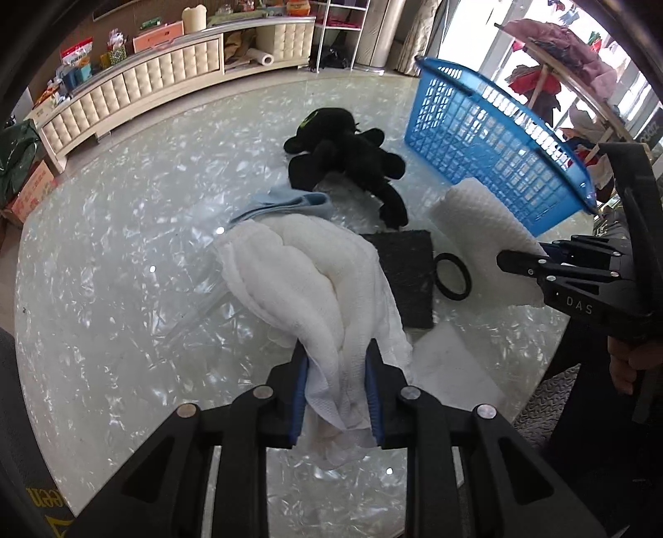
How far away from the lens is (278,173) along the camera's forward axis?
24.8 centimetres

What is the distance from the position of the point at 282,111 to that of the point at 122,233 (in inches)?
10.46

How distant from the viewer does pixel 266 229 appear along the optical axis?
12.4 centimetres

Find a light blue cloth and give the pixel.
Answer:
(289, 205)

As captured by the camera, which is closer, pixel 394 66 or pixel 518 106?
pixel 518 106

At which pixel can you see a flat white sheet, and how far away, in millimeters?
(451, 364), 175 millimeters

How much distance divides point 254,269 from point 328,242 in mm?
37

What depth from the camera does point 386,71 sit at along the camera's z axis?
4.890ft

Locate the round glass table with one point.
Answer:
[103,248]

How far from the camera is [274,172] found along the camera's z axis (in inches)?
9.75

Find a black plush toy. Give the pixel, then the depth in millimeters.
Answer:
(344, 155), 217 millimeters

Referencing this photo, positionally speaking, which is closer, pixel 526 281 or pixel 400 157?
pixel 526 281

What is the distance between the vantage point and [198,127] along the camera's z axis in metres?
0.269

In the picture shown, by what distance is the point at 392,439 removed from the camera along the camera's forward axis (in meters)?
0.063

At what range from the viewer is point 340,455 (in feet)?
0.330

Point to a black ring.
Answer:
(452,276)

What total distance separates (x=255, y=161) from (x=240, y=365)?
0.691 ft

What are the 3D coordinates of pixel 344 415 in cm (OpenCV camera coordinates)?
(0.4, 5.9, 9.8)

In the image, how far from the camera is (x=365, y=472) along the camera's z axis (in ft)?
0.483

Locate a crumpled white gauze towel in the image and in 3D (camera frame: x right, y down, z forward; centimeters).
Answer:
[314, 282], at (-0.9, 0.2, 11.1)

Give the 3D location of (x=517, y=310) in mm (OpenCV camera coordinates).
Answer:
(203, 37, 228)

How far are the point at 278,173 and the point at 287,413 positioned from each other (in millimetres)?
239

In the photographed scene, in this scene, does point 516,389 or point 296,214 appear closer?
point 296,214
